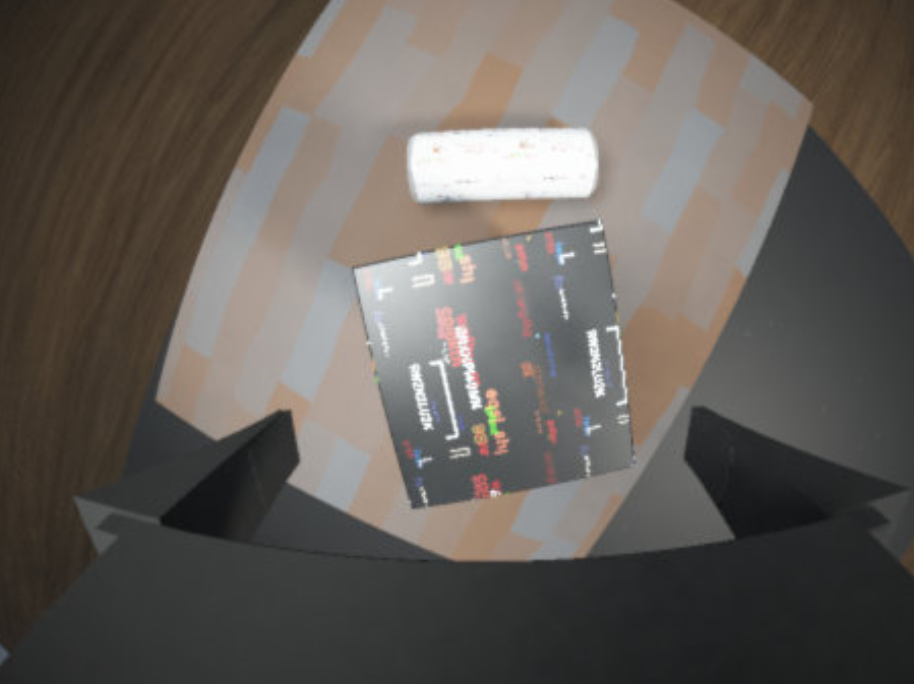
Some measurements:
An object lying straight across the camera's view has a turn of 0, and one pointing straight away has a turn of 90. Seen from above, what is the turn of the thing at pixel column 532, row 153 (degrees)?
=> 4 deg.
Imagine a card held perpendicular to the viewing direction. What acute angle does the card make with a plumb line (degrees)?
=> 80 deg.
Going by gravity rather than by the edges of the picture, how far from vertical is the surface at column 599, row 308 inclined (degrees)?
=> 90 deg.
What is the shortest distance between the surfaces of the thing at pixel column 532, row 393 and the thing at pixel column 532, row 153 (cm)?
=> 3.4 cm.
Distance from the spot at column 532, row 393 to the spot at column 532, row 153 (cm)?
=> 21.4 cm.
